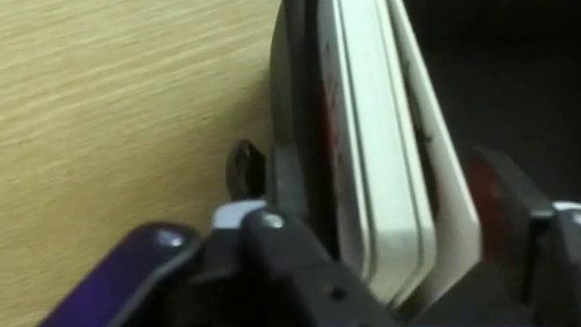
[request] How far is the spot at x=380, y=48 from the book @ x=375, y=140?
A) 15mm
B) 57mm
C) 29mm
D) 114mm
[reply] C) 29mm
[request] What's the distance to the spot at x=506, y=191 from the camera position?
A) 47mm
B) 151mm
C) 84mm
D) 270mm
[reply] B) 151mm
[request] Range to the book @ x=375, y=140?
A) 44mm
B) 84mm
C) 159mm
[reply] C) 159mm
[request] Which of the spot at x=380, y=48 and the spot at x=80, y=246 is at the greater distance from the camera?
A) the spot at x=380, y=48
B) the spot at x=80, y=246
[reply] B) the spot at x=80, y=246
[request] The spot at x=506, y=191 from the spot at x=80, y=246, distance?
A) 150mm
B) 322mm
[reply] A) 150mm
